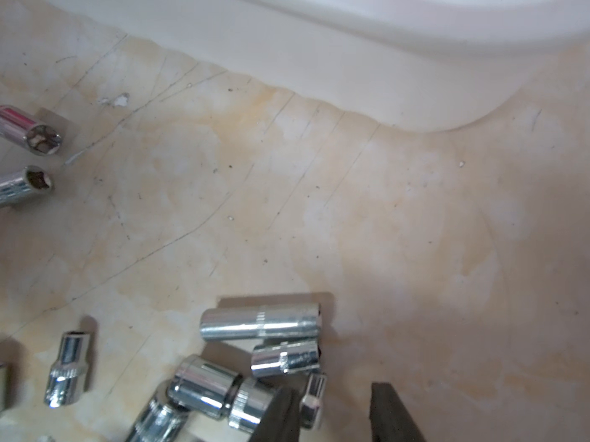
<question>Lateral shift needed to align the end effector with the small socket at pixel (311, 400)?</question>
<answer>0.008 metres to the left.</answer>
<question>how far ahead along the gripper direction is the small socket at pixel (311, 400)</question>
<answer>0.009 metres.</answer>
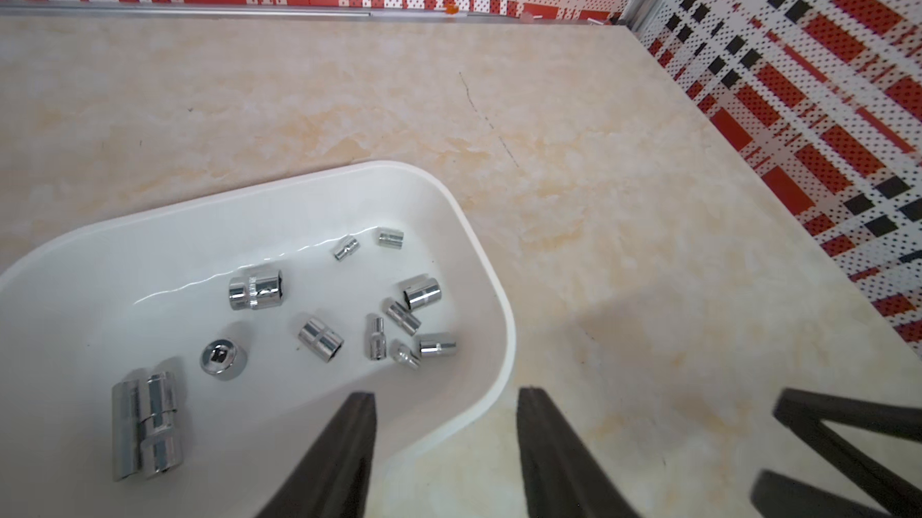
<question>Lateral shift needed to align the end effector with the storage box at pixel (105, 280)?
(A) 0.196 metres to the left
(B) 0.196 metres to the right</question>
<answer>(A) 0.196 metres to the left</answer>
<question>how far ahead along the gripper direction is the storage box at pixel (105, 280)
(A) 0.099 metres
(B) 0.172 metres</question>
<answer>(A) 0.099 metres</answer>
